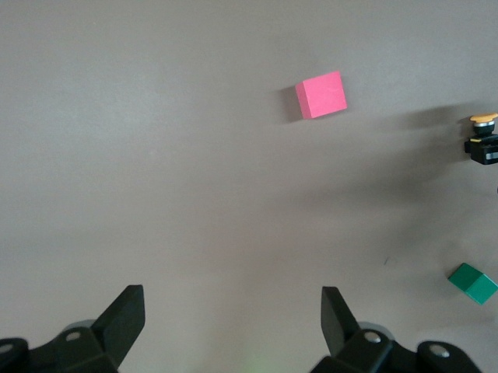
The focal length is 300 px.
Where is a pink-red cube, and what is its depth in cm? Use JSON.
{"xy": [321, 95], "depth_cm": 47.0}
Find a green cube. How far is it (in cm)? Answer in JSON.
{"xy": [472, 282], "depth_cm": 57.9}
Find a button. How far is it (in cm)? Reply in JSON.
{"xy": [484, 120], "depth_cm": 52.4}
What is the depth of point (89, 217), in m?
0.553
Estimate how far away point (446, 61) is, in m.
0.526
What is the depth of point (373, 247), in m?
0.598
